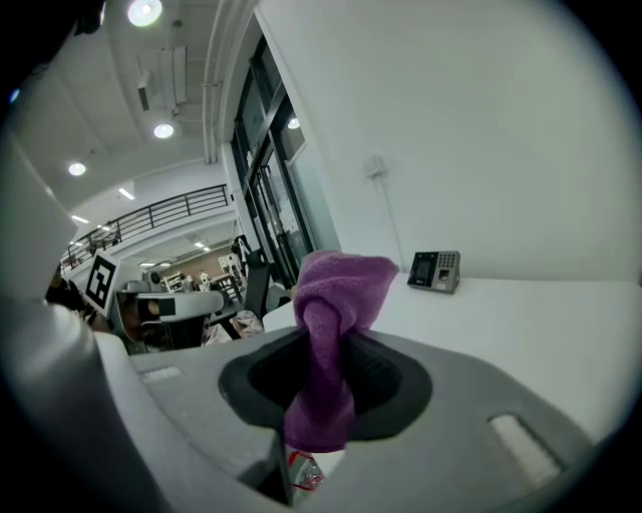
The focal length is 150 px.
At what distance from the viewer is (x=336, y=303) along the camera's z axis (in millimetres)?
100

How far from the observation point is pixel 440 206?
1.550ft

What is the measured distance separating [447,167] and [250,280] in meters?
1.619

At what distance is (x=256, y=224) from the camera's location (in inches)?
146.79

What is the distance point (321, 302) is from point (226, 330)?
106.9cm

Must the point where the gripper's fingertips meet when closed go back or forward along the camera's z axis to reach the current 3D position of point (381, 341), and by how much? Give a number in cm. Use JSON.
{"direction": "back", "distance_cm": 2.9}

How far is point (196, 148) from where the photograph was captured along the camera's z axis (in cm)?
331.4

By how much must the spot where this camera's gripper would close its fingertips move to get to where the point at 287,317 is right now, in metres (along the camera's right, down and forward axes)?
(-0.137, 0.200, 0.471)

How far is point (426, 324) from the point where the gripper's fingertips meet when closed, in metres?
0.349

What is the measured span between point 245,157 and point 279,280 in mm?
3015

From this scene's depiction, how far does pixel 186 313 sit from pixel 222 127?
502.8 centimetres

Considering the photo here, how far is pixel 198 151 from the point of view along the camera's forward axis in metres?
3.449

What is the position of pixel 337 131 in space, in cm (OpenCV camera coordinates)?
(7.8, -66.7, 69.2)

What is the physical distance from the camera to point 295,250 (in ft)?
7.779

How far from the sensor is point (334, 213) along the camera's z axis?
35.88 inches

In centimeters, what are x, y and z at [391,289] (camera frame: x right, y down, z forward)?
(26.1, 13.3, 54.3)

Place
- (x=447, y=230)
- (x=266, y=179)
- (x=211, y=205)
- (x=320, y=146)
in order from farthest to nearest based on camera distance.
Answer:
(x=211, y=205) → (x=266, y=179) → (x=320, y=146) → (x=447, y=230)

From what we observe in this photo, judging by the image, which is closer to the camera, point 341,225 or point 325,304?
point 325,304

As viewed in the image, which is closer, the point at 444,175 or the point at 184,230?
the point at 444,175

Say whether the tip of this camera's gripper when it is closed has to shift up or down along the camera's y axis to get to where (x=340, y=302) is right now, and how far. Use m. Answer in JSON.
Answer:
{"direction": "up", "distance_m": 0.021}

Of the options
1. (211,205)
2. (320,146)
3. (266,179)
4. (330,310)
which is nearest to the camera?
(330,310)

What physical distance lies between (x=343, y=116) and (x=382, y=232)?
646 mm

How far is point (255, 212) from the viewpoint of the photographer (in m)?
3.583

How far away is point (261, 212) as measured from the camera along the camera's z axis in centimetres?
311.3

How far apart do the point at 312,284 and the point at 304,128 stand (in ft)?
3.694

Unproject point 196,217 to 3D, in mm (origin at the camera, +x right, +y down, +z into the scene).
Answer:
(-3760, -1081, 3671)
